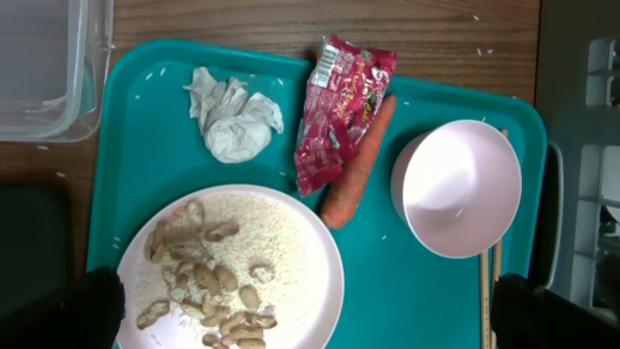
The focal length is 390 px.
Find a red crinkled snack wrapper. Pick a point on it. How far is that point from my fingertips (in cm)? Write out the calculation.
Where the fingertips would meet: pixel (304, 288), depth ≈ 9.5 cm
Red crinkled snack wrapper: pixel (351, 76), depth ≈ 31.8 cm
Ahead = object depth - fingertip depth = 31.8 - 9.5 = 22.3 cm
Right of the fingertips ≈ 3.6 cm
Down from the fingertips ≈ -9.5 cm
Straight-line distance = √(ahead² + right² + down²) = √(22.3² + 3.6² + (-9.5)²) = 24.5 cm
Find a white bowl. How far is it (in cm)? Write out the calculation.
Location: (455, 181)
Edge pixels: (431, 132), (489, 248)
Size in pixels = √((489 - 431)² + (248 - 132)²) = 130 px
Real size ≈ 11.6 cm
Depth = focal length · real size / size in pixels = 390 · 11.6 / 130 = 34.8 cm
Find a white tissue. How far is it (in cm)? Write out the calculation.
Location: (237, 118)
Edge pixels: (190, 96), (267, 143)
Size in pixels = √((267 - 190)² + (143 - 96)²) = 90 px
Real size ≈ 7.1 cm
Depth = focal length · real size / size in pixels = 390 · 7.1 / 90 = 30.8 cm
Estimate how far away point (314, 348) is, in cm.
34.0
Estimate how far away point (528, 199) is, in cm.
40.2
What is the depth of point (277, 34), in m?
0.333
